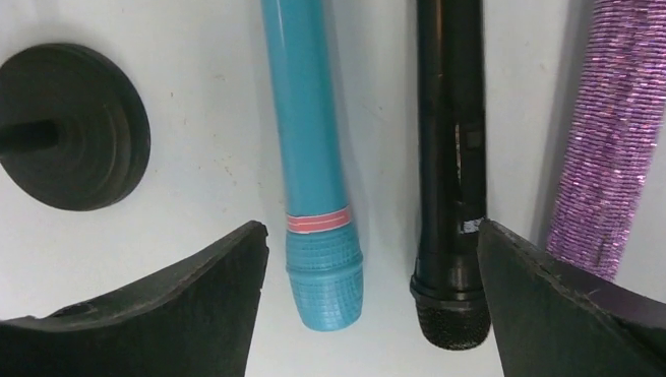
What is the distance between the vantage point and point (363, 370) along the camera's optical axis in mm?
302

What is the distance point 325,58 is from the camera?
0.233 m

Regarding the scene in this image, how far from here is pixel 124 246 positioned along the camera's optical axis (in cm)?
32.4

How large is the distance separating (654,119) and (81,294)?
38.7cm

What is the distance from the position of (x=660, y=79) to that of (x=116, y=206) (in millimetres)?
331

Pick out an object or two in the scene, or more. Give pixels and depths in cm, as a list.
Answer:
- purple microphone [614, 107]: 19.2 cm
- black microphone [450, 137]: 21.3 cm

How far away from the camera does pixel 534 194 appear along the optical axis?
24.3cm

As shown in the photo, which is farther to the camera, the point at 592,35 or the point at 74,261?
the point at 74,261

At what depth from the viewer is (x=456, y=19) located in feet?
0.666

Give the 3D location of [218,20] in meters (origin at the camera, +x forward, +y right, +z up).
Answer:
(0.264, -0.067, 0.100)

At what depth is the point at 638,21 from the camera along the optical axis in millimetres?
179

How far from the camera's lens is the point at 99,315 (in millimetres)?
74

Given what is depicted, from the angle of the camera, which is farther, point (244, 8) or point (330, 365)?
point (330, 365)

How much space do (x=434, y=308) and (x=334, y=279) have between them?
0.056 m

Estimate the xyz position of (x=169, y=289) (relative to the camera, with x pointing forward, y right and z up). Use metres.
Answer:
(0.091, -0.032, -0.020)

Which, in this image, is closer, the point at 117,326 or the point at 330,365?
the point at 117,326

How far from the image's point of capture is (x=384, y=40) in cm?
24.2

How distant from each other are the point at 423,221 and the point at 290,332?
136mm
